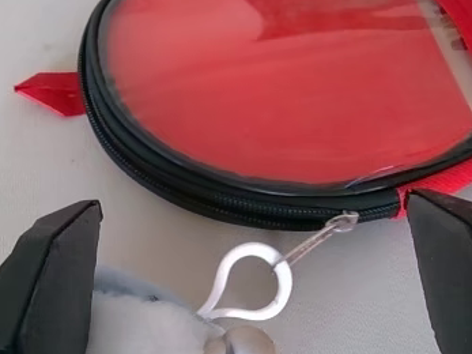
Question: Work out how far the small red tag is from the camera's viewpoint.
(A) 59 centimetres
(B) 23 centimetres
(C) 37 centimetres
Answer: B

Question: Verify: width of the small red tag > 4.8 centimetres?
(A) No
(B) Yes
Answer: A

